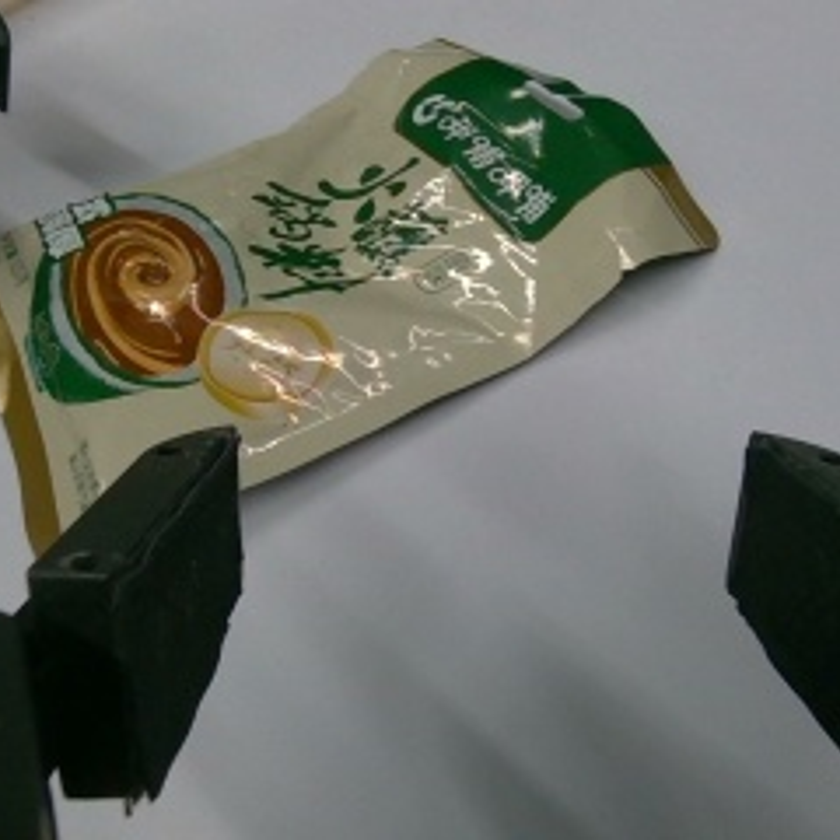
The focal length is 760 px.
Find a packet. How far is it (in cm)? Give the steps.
Position in the image: (285, 292)
Edges: (6, 418), (637, 123)
Span in the image = √((637 − 6)² + (418 − 123)²) = 697 px
True span ≈ 17.8 cm
Distance = focal length × true span ÷ span in the image = 760 × 17.8 ÷ 697 = 19.4 cm
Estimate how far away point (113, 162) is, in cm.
25.5
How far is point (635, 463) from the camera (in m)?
0.155
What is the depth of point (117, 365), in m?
0.170
